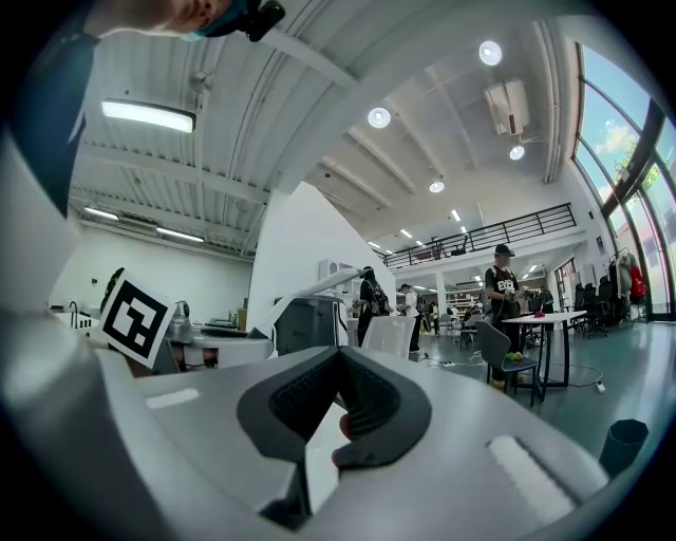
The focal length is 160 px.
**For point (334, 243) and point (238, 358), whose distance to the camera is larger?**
Point (334, 243) lies farther out.

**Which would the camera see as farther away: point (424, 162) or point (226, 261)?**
That would be point (424, 162).

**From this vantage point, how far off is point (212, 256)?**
It's 3.7 m away.

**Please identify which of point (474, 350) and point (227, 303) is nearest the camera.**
I'd say point (474, 350).

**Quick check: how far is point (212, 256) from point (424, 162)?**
Around 7.4 m, point to point.

